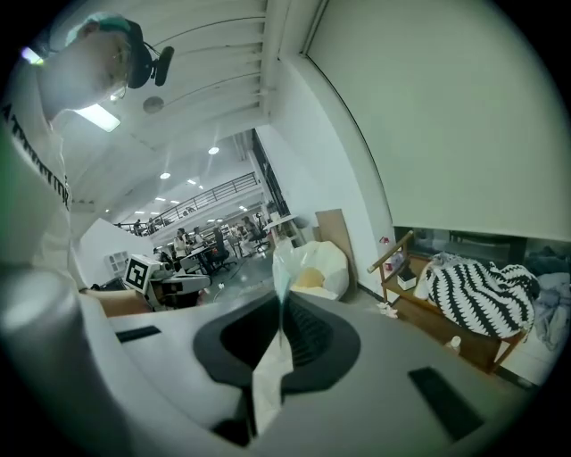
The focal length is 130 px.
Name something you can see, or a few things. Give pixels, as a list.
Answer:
- packet (277, 267)

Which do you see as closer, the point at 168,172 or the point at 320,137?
the point at 320,137

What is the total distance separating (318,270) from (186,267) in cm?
306.1

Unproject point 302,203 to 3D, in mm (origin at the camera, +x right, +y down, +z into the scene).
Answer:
(328, -374, 2312)

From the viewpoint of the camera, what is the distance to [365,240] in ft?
3.537

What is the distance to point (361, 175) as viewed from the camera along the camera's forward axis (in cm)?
90.0

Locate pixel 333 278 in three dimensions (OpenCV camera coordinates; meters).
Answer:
(0.525, 0.562, 1.313)

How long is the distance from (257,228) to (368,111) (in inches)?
155.04

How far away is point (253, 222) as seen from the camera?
4.290 metres

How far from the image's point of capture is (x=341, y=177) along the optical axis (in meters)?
1.058

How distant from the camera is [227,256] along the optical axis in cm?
344.1

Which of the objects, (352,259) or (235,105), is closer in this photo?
(352,259)

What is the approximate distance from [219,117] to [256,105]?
2.015 feet

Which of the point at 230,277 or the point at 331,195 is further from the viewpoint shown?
the point at 230,277

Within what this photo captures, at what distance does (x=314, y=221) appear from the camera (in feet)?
6.900

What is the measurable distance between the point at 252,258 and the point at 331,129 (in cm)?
344.5

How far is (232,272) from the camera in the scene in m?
3.005

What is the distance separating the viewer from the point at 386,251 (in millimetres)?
939
